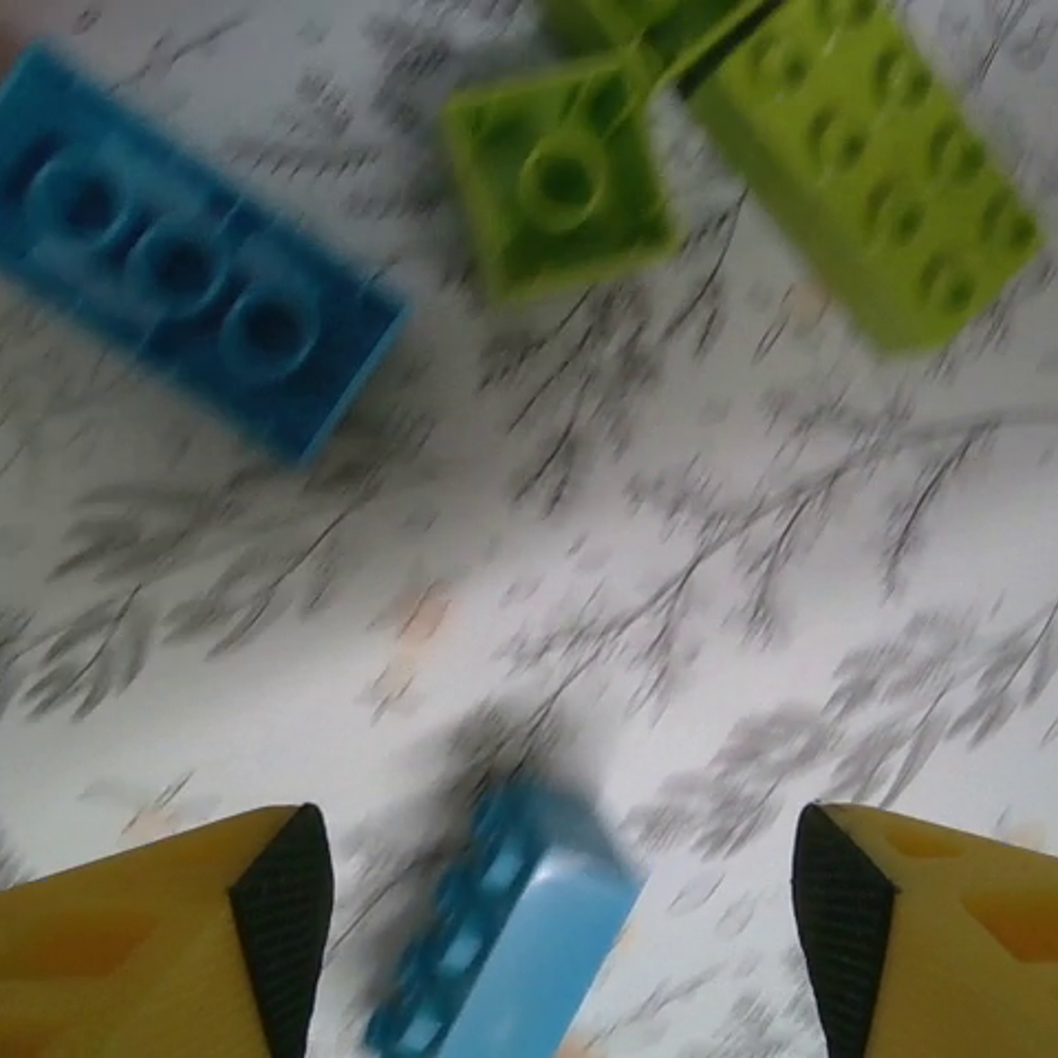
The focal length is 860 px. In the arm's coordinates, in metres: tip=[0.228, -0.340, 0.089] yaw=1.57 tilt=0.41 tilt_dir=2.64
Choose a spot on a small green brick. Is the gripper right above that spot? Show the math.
Small green brick: at (554, 159)
Where the gripper would land: (483, 675)
Error right in the picture ≈ 0.010 m
Error up in the picture ≈ 0.089 m
Picture right, in the arm's axes = (cos(yaw), sin(yaw)) = (cos(1.57), sin(1.57)) = (0.001, 1.000)
Picture up, in the arm's axes = (-sin(yaw), cos(yaw)) = (-1.000, 0.001)
Move = error right * picture right + error up * picture up = 0.010 * (0.001, 1.000) + 0.089 * (-1.000, 0.001) = (-0.089, 0.010) m
New position = tip + move = (0.228, -0.340) + (-0.089, 0.010) = (0.139, -0.330) m
Length of the move = sqrt((-0.089)^2 + 0.010^2) = 0.090 m
Lined up (within 0.02 m)? 0.090 >= 0.02, so no
